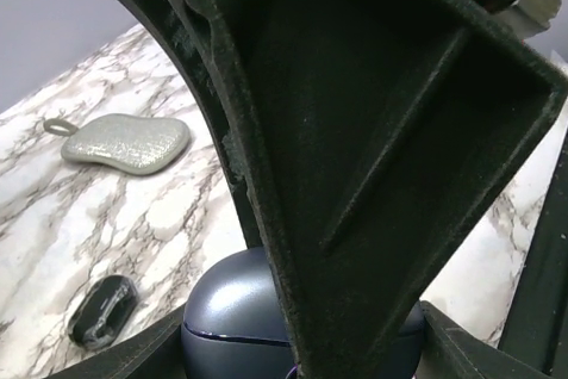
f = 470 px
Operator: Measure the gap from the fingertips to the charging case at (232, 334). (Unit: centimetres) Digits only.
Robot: 4.3
